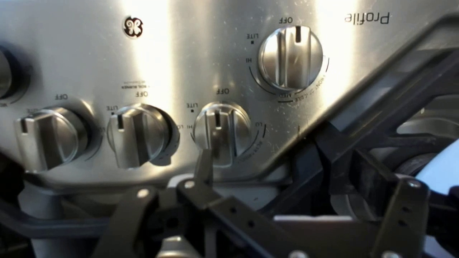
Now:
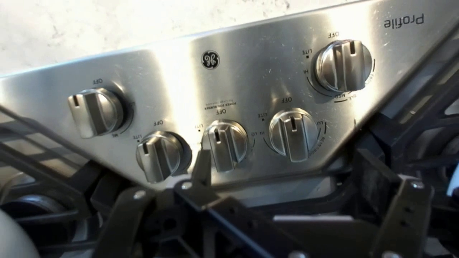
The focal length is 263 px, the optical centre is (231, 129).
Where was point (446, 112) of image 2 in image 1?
[398, 131]
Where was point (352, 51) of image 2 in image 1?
[297, 39]
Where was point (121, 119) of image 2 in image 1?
[8, 85]
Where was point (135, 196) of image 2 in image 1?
on the gripper
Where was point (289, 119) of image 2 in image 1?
[213, 113]
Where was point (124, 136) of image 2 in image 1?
[15, 107]
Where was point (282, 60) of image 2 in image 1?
[222, 41]
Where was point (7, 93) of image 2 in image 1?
out of view
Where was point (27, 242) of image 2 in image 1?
out of view
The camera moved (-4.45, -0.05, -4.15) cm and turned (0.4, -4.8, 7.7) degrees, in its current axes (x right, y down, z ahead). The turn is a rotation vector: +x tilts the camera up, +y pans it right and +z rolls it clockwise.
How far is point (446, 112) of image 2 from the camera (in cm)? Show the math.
Same point in image 1: (398, 131)
Lens distortion: small
With the camera's turn undone = (398, 131) rotated by (-0.4, 4.8, -7.7) degrees = (429, 108)
Parallax in x = 429 - 446 = -17 px
Pixels from centre = 429 - 231 = 198 px
Depth = (focal length * move right - pixels from centre * move ahead) / parallax = (263 * (-4.45) - 198 * (-4.15)) / (-17) = (-1170.35 - (-821.7)) / (-17) = -348.65 / (-17) = 20.5 cm
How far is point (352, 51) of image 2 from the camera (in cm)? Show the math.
Same point in image 1: (297, 39)
Lens distortion: small
With the camera's turn undone = (297, 39) rotated by (-0.4, 4.8, -7.7) degrees = (308, 29)
Parallax in x = 308 - 352 = -44 px
Pixels from centre = 308 - 231 = 77 px
Depth = (focal length * move right - pixels from centre * move ahead) / parallax = (263 * (-4.45) - 77 * (-4.15)) / (-44) = (-1170.35 - (-319.55)) / (-44) = -850.8 / (-44) = 19.3 cm
